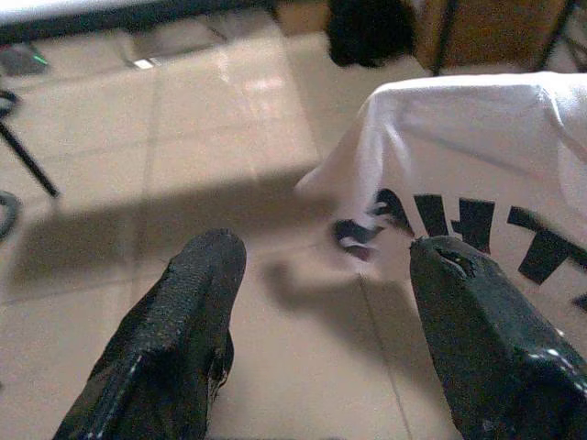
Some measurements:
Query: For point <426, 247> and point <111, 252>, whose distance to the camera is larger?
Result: point <111, 252>
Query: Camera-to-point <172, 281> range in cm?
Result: 7.1
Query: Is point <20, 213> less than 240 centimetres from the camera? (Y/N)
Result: Y
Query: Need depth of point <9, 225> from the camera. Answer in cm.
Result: 104.0
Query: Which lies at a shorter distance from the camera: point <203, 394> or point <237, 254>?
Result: point <203, 394>
